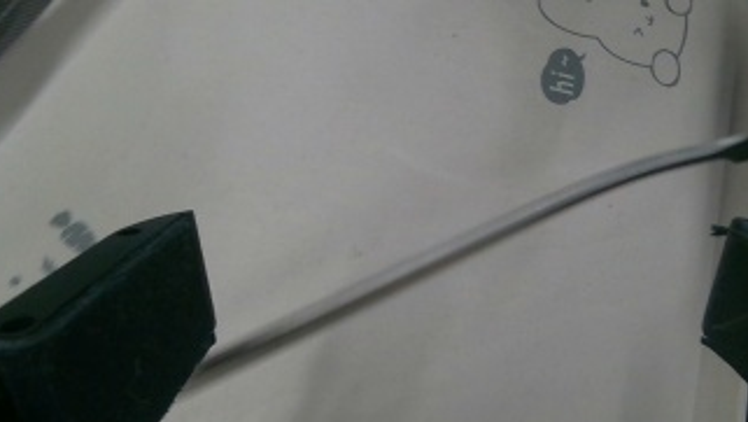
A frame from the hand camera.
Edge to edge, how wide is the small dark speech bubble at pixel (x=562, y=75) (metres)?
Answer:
0.019
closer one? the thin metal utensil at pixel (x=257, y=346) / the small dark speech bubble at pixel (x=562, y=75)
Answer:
thin metal utensil
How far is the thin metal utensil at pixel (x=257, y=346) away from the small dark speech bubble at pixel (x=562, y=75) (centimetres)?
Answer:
16.4
